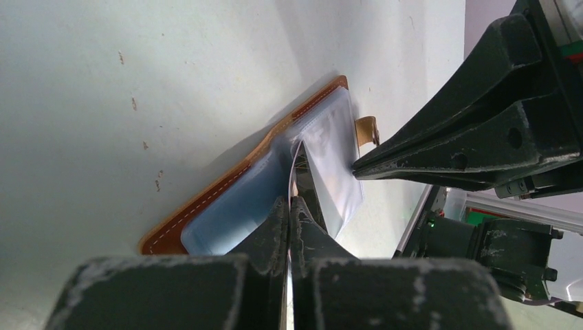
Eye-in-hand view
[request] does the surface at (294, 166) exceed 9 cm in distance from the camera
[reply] Yes.
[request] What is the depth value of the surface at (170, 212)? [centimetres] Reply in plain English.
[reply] That's 12.0 cm.
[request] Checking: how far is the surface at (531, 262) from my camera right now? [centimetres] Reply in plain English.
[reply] I'd estimate 32.0 cm.
